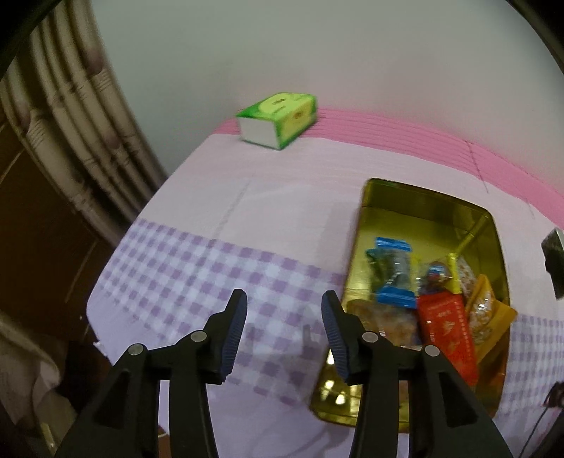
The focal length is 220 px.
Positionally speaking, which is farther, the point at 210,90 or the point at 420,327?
the point at 210,90

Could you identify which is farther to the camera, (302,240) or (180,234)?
(180,234)

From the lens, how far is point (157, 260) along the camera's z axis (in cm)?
25.3

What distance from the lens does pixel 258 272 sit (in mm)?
222

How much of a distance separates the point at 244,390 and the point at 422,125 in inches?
21.81

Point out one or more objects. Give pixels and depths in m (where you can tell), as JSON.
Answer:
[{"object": "blue-ended sweet", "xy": [393, 271], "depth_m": 0.162}, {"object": "pale orange bag", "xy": [381, 319], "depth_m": 0.147}, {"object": "orange-yellow pouch", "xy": [488, 314]}, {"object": "red packet", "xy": [446, 331], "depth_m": 0.134}, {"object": "green tissue pack", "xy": [279, 120], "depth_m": 0.309}]

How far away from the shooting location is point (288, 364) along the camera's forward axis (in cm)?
16.7

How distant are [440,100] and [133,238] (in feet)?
2.074

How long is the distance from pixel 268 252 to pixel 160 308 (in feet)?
0.473

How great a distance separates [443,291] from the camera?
0.158 metres

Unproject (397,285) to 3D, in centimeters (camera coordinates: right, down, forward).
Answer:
(9.3, 3.8, 15.6)

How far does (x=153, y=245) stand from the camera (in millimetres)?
269

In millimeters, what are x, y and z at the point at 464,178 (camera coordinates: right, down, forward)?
(312, -103, 266)

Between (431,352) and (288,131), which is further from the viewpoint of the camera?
(288,131)

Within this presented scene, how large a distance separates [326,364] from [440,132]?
0.498m

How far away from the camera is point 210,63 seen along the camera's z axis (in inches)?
15.86

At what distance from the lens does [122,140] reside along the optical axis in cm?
62.9

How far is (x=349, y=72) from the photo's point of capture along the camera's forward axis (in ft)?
1.113
